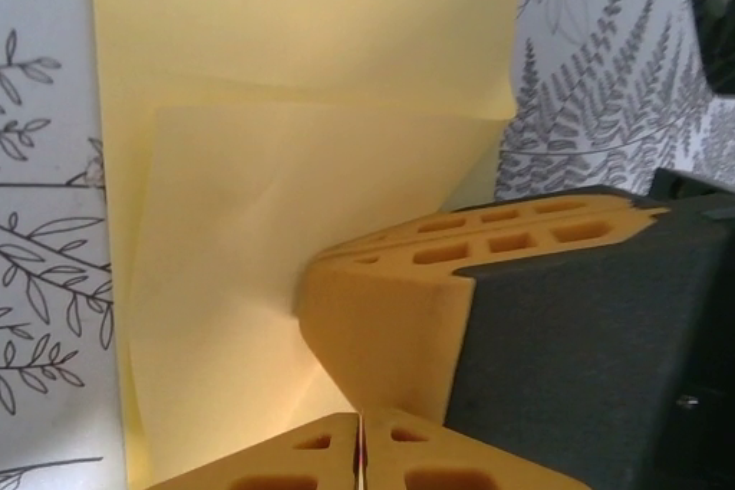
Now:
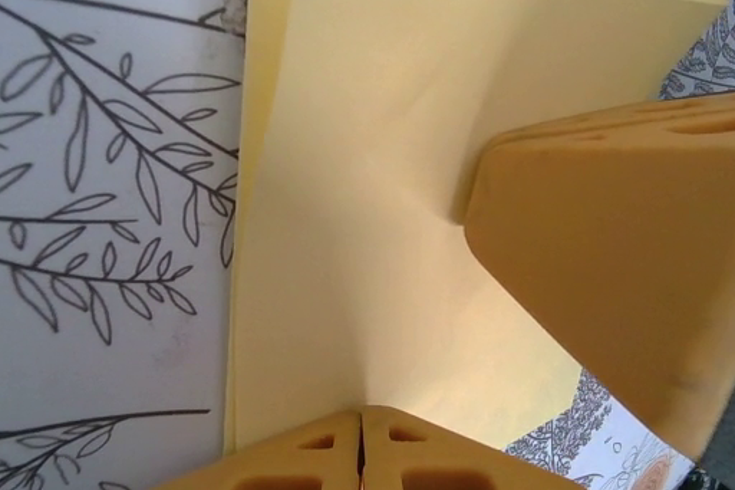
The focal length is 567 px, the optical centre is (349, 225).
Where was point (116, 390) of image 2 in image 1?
[22, 447]
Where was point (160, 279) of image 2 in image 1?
[51, 363]
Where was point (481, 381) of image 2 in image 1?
hidden
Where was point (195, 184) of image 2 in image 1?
[75, 293]
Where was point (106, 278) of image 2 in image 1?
[8, 366]
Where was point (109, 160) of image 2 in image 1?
[5, 284]
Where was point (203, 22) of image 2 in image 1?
[70, 183]
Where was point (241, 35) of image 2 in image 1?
[102, 187]
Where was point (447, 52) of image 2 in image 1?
[275, 174]
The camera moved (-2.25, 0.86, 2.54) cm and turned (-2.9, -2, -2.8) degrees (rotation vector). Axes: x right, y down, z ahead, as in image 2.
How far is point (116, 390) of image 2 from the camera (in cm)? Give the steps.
Match in image 1: (22, 447)
Lens distortion: small
Corrected for the turn = (22, 447) rotated by (2.9, 2, 2.8) degrees = (44, 396)
Parallax in x = 44 - 116 = -72 px
Pixels from centre = 44 - 349 = -305 px
Depth = (focal length * move right - pixels from centre * move ahead) / parallax = (567 * (-2.25) - (-305) * 2.54) / (-72) = (-1275.75 - (-774.7)) / (-72) = -501.05 / (-72) = 7.0 cm
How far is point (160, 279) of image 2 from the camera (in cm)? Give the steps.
Match in image 1: (51, 363)
Lens distortion: small
Corrected for the turn = (51, 363) rotated by (2.9, 2, 2.8) degrees = (73, 317)
Parallax in x = 73 - 160 = -87 px
Pixels from centre = 73 - 349 = -276 px
Depth = (focal length * move right - pixels from centre * move ahead) / parallax = (567 * (-2.25) - (-276) * 2.54) / (-87) = (-1275.75 - (-701.04)) / (-87) = -574.71 / (-87) = 6.6 cm
